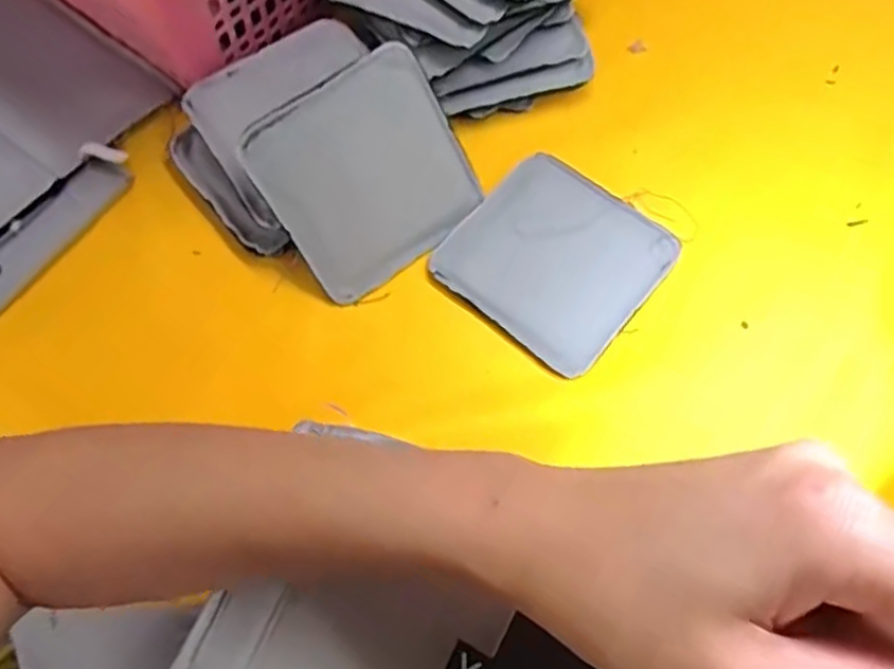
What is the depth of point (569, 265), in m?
0.477
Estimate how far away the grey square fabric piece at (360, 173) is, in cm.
46.4
